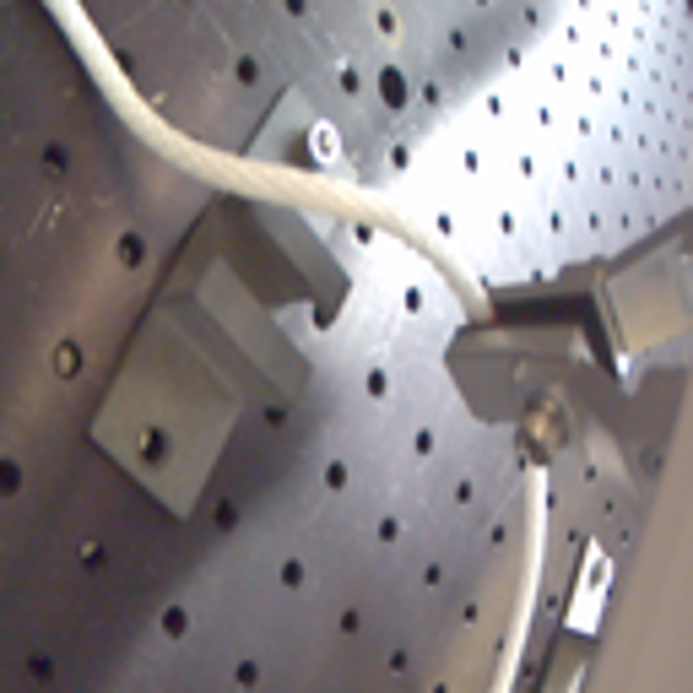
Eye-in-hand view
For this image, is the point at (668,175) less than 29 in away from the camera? yes
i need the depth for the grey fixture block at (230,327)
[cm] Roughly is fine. It's 11 cm away.
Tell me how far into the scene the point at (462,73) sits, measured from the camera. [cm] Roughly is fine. Its depth is about 19 cm.
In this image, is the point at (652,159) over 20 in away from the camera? no
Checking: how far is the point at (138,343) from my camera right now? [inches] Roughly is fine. Roughly 5 in.
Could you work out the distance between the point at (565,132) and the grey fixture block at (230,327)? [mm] Straight line: 180 mm.
